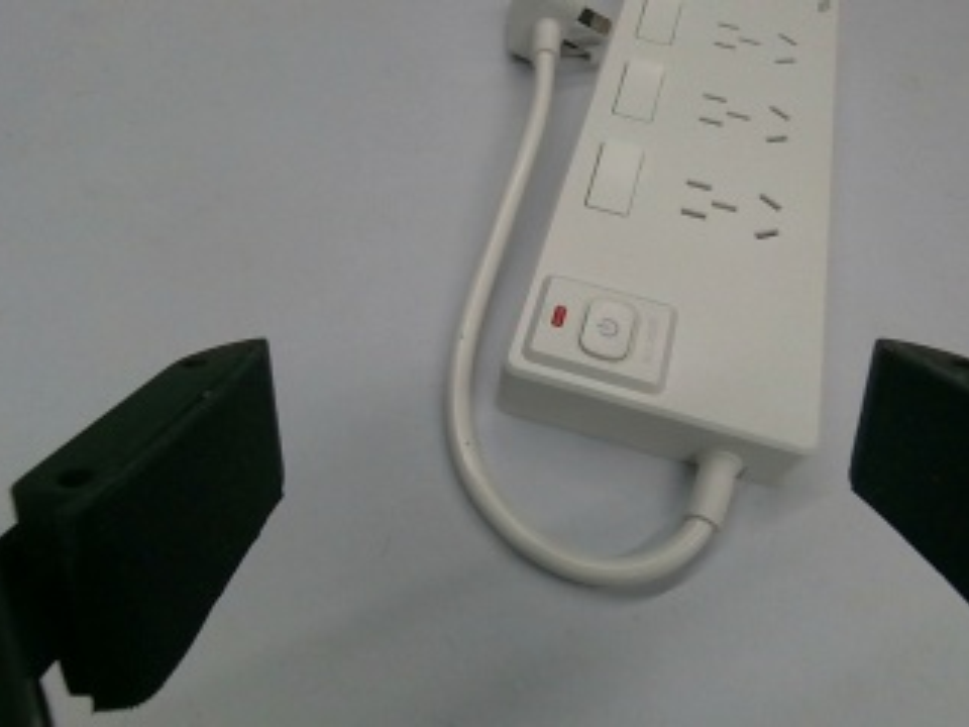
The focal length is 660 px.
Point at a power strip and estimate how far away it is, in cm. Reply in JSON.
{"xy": [664, 358], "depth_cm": 17.7}
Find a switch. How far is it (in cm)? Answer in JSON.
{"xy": [643, 77], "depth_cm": 23.4}
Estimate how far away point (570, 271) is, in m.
0.191
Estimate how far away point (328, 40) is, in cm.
27.0
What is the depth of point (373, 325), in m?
0.205
